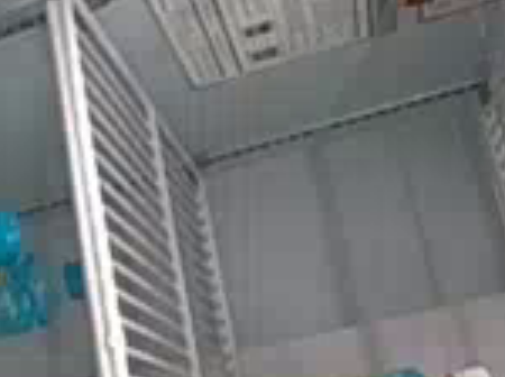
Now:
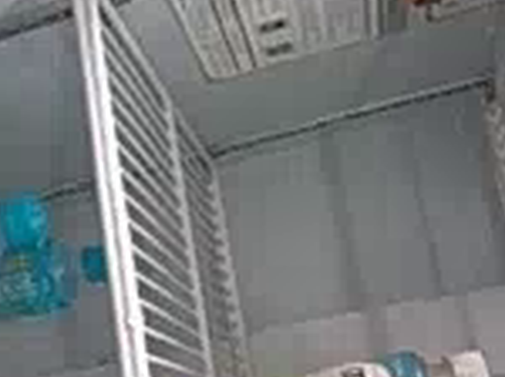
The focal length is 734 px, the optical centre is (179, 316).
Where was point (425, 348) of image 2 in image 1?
[425, 363]
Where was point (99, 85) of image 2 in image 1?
[75, 94]
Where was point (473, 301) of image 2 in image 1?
[470, 311]
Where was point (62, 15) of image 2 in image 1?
[36, 20]
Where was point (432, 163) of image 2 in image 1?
[426, 170]
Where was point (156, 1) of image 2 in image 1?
[135, 4]
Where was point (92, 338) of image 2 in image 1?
[74, 360]
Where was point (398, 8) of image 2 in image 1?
[388, 8]
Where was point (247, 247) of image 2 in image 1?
[236, 260]
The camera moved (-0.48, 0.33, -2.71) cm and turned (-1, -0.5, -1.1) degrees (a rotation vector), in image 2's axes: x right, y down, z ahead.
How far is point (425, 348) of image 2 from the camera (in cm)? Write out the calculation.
Match in image 1: (425, 363)
Lens distortion: small
Corrected for the turn = (425, 363) rotated by (1, 0.5, 1.1) degrees = (431, 355)
Disparity in y = 355 − 348 = 7 px, too small to triangulate
Estimated depth ≈ 67.8 cm
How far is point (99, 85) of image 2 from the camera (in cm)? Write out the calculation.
Match in image 1: (75, 94)
Lens distortion: small
Corrected for the turn = (75, 94) rotated by (1, 0.5, 1.1) degrees = (85, 78)
Disparity in x = 85 − 99 = -14 px
Pixels from centre = 85 − 179 = -94 px
Depth = (focal length × move right − pixels from centre × move ahead) / disparity = (734 × (-0.48) − (-94) × (-2.71)) / (-14) = (-352.32 − 254.74) / (-14) = -607.06 / (-14) = 43.4 cm
